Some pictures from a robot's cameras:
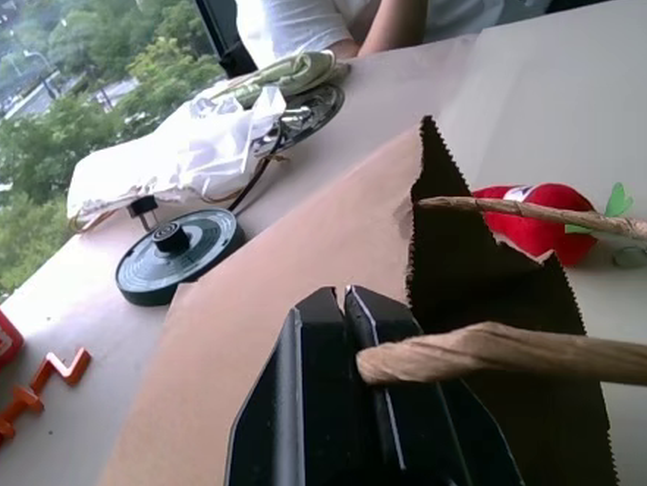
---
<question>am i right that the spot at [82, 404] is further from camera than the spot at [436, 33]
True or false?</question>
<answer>false</answer>
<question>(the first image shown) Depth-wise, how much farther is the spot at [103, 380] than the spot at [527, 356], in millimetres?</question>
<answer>about 355 mm</answer>
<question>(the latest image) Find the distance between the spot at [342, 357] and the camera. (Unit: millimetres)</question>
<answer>about 67 mm</answer>
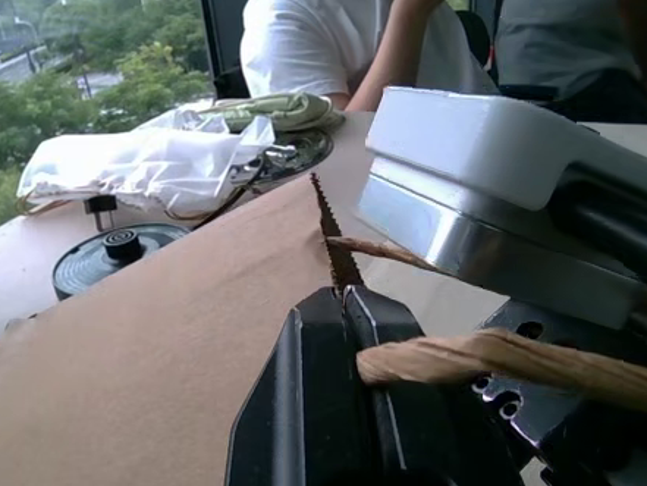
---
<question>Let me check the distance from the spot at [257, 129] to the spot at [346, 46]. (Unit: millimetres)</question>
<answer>about 372 mm</answer>
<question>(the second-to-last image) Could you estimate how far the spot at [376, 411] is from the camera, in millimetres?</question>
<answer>about 65 mm</answer>
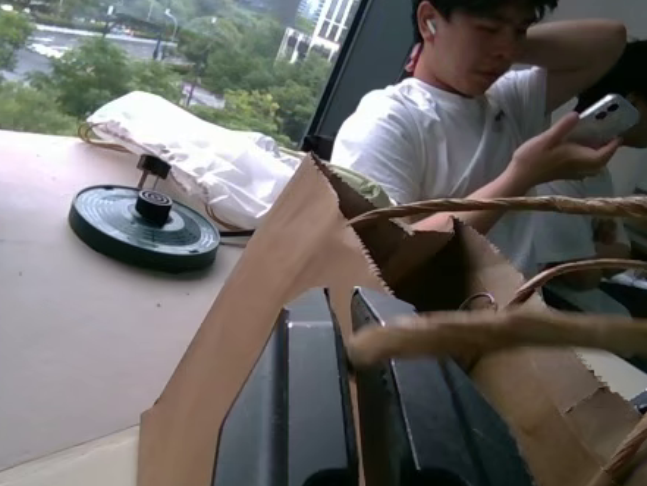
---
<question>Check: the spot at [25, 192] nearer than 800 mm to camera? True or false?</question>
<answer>true</answer>
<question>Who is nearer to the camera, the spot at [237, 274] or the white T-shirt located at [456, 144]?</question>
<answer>the spot at [237, 274]</answer>
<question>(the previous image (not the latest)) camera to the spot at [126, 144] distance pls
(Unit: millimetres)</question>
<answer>about 606 mm</answer>
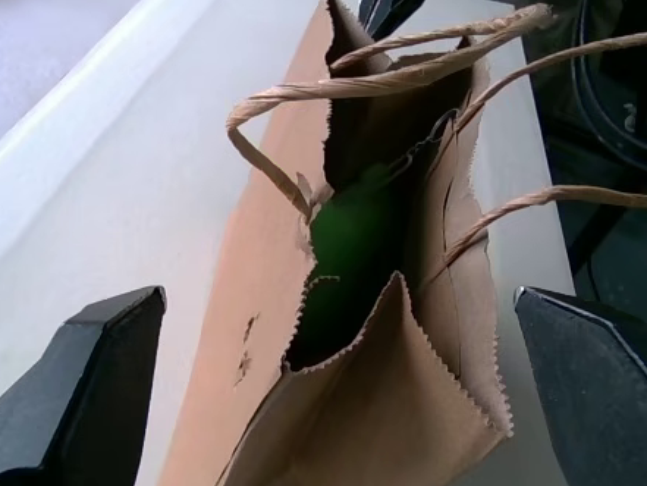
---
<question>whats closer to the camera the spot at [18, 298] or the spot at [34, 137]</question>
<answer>the spot at [18, 298]</answer>
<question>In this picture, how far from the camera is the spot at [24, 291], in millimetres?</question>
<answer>about 273 mm</answer>
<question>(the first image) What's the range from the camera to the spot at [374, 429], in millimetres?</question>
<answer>about 63 mm</answer>
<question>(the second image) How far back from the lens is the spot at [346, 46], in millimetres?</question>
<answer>about 927 mm</answer>
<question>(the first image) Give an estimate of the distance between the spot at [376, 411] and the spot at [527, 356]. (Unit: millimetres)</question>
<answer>about 18 mm</answer>
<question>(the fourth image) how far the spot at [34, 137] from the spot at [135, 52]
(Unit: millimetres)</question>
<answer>about 123 mm</answer>
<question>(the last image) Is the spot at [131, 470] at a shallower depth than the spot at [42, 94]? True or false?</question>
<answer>true</answer>
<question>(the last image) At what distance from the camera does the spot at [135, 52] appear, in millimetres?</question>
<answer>about 441 mm</answer>
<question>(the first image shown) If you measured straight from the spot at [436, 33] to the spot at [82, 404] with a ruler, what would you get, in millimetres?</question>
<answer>about 754 mm</answer>
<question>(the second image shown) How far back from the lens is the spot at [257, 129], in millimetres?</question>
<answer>about 624 mm</answer>
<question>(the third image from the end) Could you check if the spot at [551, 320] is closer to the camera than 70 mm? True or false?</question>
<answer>false</answer>
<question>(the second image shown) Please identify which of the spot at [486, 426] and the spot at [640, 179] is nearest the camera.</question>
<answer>the spot at [486, 426]</answer>
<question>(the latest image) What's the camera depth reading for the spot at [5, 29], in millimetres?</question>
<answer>about 445 mm</answer>
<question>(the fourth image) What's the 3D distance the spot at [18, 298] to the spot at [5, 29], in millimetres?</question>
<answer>about 279 mm</answer>
